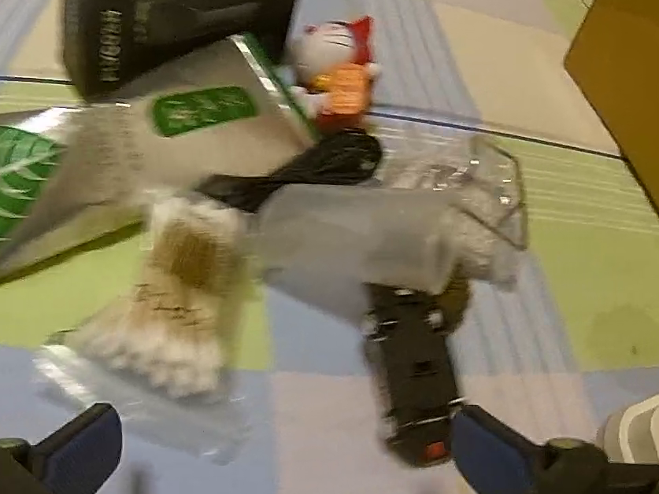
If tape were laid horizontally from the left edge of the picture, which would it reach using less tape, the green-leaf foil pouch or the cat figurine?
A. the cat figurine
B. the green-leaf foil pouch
B
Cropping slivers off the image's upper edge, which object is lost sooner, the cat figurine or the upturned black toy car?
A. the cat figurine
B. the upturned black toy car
A
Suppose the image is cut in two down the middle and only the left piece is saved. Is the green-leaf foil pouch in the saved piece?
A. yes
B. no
A
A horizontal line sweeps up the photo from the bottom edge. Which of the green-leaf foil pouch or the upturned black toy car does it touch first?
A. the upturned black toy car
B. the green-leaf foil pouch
A
